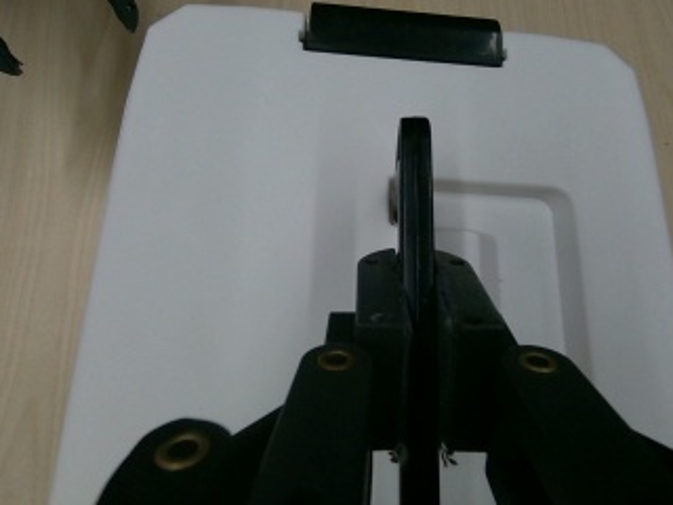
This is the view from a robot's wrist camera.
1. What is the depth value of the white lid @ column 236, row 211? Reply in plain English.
The distance from the camera to the white lid @ column 236, row 211 is 11 cm.
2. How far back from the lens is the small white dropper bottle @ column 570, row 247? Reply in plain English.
I don't see any small white dropper bottle in this image.
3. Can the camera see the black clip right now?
Yes
